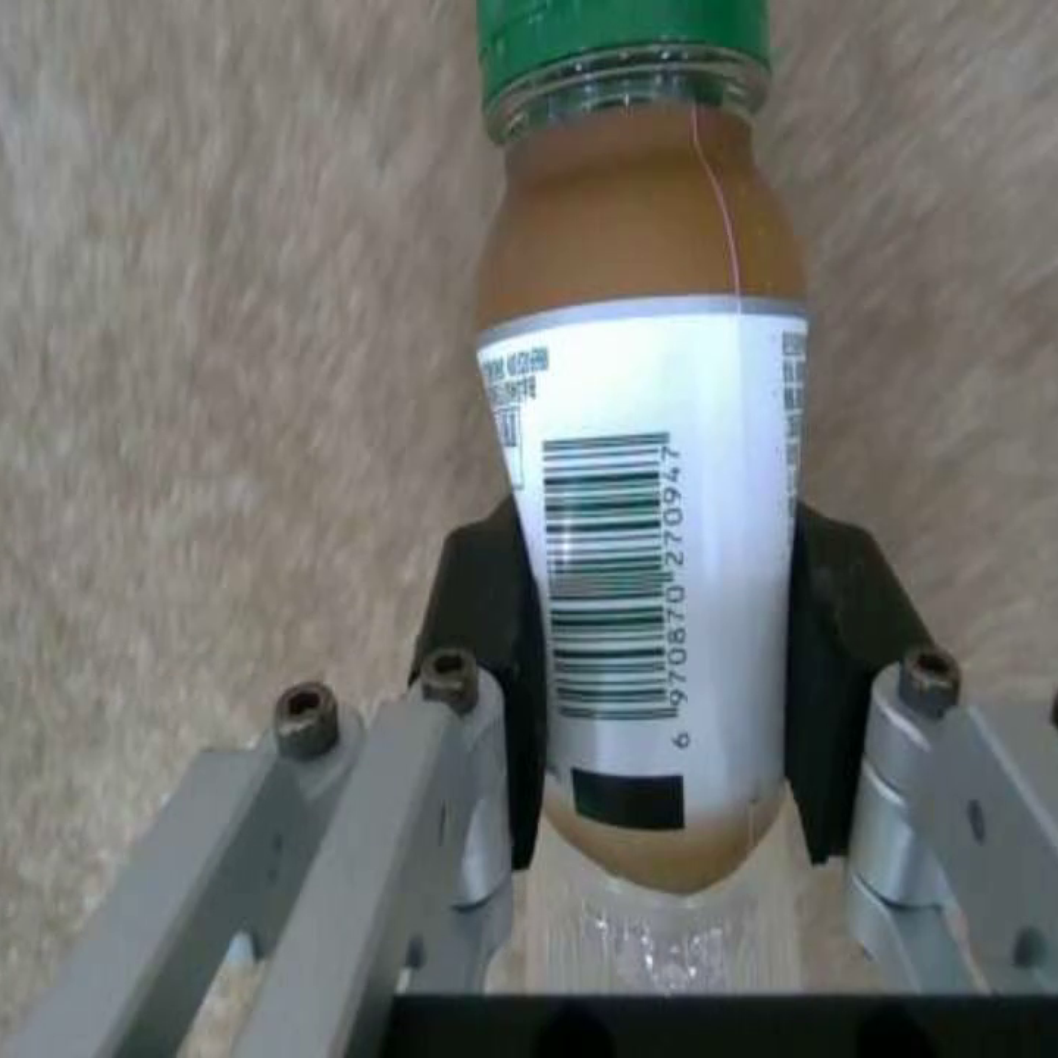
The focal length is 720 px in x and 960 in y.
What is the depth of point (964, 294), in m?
0.143
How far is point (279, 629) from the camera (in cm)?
17.9
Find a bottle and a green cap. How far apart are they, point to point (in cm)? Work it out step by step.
Bottle: pixel (642, 321), depth: about 9.4 cm
Green cap: pixel (525, 41), depth: about 9.5 cm
Difference across the image: about 3.2 cm
Depth difference = 9.5 - 9.4 = 0.1 cm
Total distance = sqrt(difference across the image^2 + depth difference^2) = sqrt(3.2^2 + 0.1^2) = 3.2 cm
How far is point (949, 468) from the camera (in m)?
0.149
